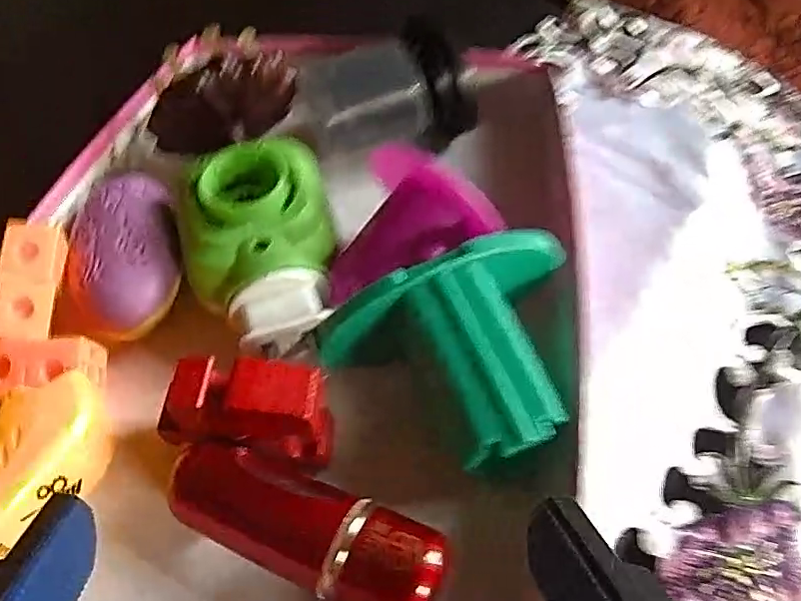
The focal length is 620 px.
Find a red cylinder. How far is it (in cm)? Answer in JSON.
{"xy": [345, 548], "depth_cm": 12.9}
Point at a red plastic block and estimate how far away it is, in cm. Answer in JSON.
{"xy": [6, 363], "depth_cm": 17.8}
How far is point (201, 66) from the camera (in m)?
0.214
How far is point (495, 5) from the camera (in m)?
0.363
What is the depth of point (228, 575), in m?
0.151
